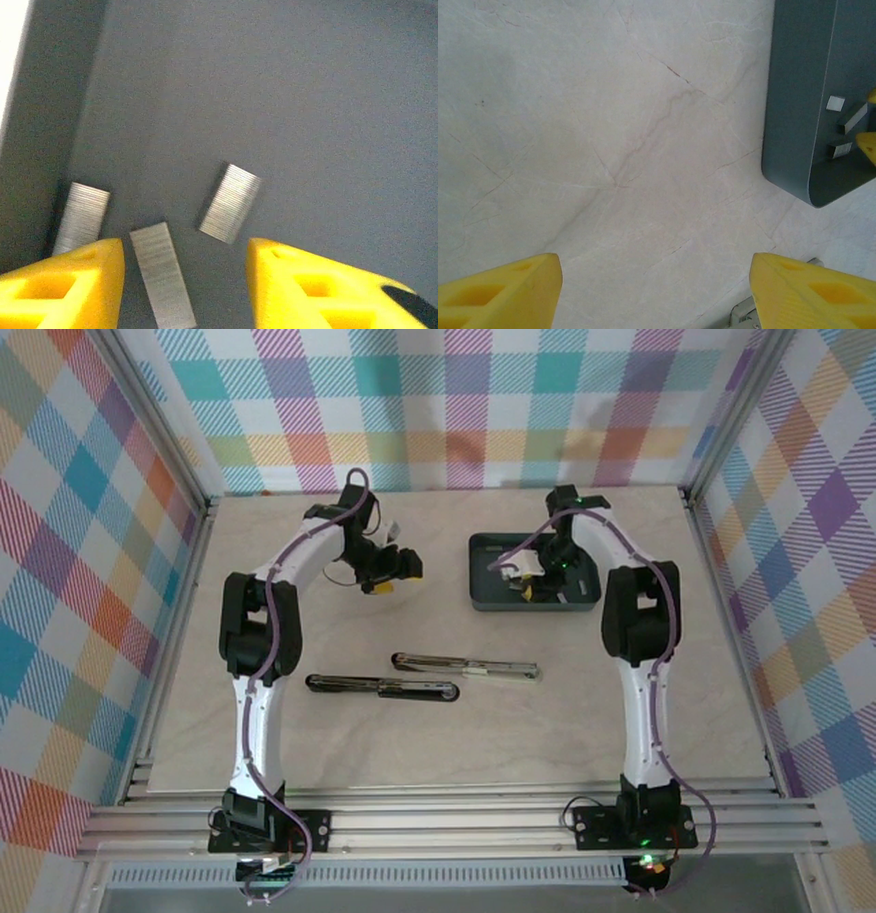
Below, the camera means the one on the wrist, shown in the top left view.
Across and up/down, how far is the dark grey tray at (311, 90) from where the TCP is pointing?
1.8 inches right and 1.5 inches up.
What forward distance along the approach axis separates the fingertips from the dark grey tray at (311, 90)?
1.6 inches.
